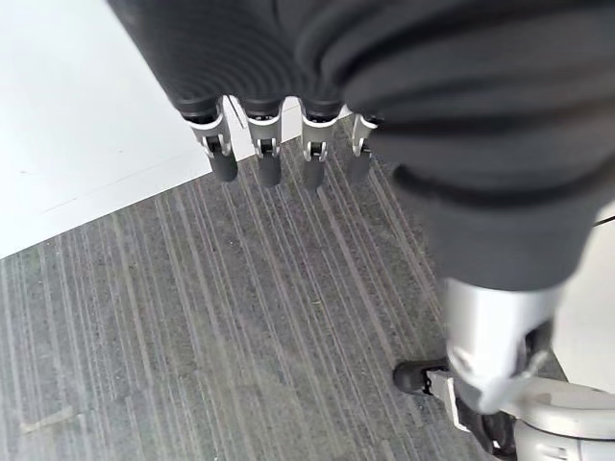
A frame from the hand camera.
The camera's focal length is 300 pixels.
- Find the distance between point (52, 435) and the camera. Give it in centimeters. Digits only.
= 60.8
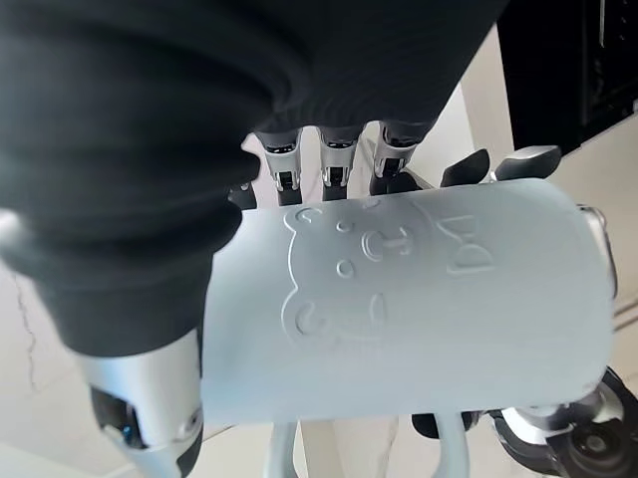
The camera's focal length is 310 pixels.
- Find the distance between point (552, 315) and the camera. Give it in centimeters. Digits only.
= 9.8
